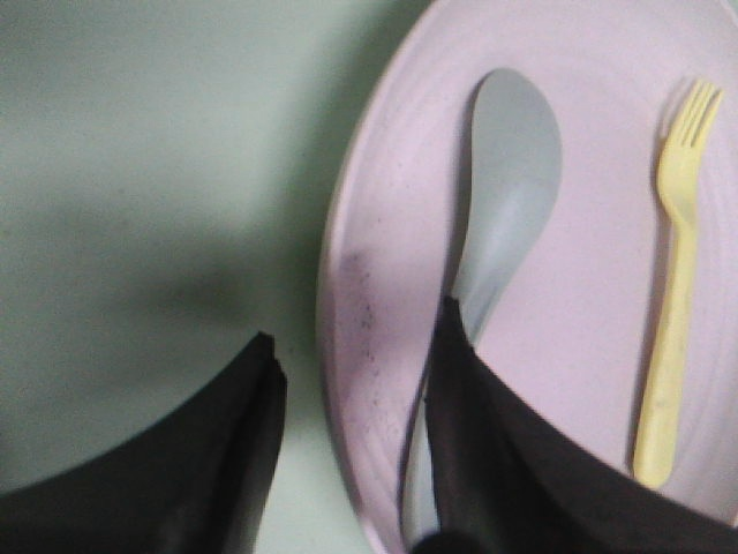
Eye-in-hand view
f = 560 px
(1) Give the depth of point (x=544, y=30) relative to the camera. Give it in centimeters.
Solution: 17.7 cm
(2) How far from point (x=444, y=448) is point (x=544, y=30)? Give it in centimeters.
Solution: 13.1 cm
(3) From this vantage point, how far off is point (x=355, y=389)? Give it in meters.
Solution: 0.146 m
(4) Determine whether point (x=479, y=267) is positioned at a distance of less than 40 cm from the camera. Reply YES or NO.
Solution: YES
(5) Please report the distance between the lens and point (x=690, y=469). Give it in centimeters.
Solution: 23.2 cm
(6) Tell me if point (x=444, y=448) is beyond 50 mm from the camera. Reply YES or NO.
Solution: YES
